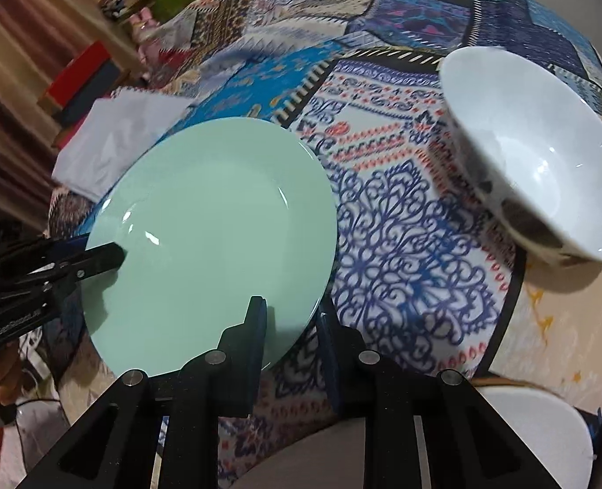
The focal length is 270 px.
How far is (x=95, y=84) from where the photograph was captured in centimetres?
58.5

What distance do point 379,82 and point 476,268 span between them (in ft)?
0.521

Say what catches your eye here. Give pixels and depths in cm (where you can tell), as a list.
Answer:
- round mint-green ceramic plate (216, 231): 15.6 cm
- patchwork cloth (406, 222): 13.1 cm
- white spotted bowl (542, 160)

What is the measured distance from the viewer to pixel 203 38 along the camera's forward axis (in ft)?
1.951

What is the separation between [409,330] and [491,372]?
45 millimetres

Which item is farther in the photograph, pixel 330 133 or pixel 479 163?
pixel 330 133

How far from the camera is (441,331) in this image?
0.329ft

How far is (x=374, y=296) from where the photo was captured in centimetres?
12.0

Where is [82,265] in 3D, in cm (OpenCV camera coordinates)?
(-13.9, 1.4, 13.2)

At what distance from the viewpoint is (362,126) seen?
6.61 inches

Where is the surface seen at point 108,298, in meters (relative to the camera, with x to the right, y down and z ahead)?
(-0.131, 0.038, 0.150)

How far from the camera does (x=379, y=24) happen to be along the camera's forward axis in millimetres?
297

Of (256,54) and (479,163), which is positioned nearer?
(479,163)

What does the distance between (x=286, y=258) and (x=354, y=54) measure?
0.678 feet

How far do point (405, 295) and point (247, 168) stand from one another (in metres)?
0.116

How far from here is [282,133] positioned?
159mm

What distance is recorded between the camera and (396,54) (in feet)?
0.617

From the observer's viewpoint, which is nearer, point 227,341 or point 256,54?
point 227,341
